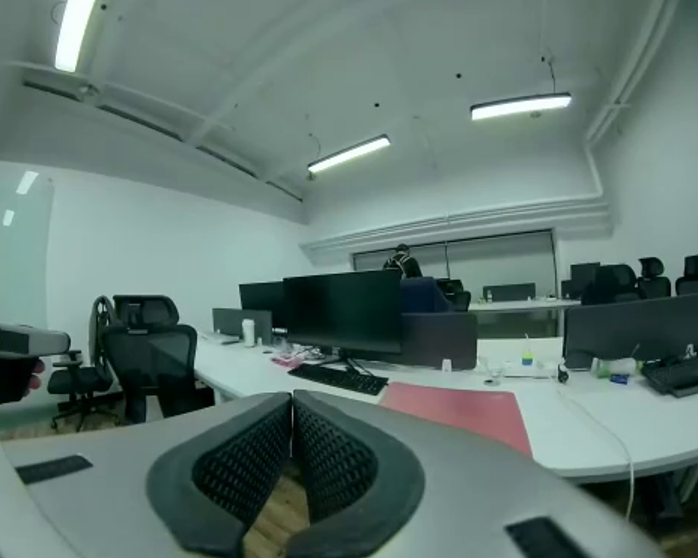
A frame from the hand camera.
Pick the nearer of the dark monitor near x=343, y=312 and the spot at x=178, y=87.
the dark monitor near x=343, y=312

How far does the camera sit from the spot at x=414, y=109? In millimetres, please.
2604 mm

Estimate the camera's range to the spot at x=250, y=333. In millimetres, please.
1433 mm

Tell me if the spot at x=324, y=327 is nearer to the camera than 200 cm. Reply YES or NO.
YES

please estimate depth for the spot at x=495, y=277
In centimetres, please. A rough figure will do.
362 cm

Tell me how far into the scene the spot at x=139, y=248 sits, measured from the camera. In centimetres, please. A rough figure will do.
184 cm

